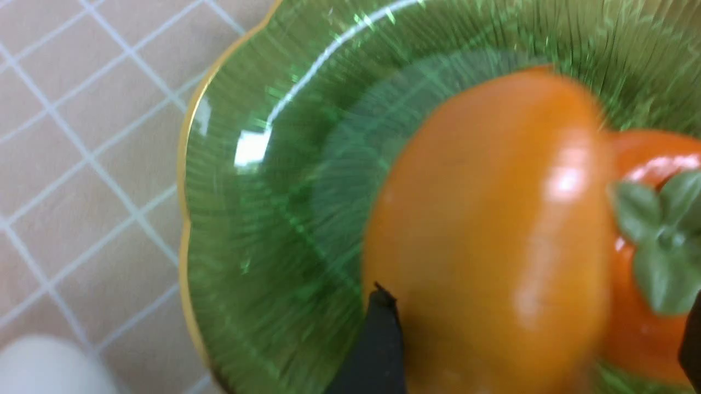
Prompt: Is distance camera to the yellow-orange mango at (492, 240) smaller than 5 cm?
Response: Nope.

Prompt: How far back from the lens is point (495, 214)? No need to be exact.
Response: 10 cm.

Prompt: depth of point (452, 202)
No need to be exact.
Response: 11 cm.

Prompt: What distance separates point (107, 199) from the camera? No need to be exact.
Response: 25 cm.

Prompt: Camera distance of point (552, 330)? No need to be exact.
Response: 10 cm.

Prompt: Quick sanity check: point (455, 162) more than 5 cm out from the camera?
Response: Yep.

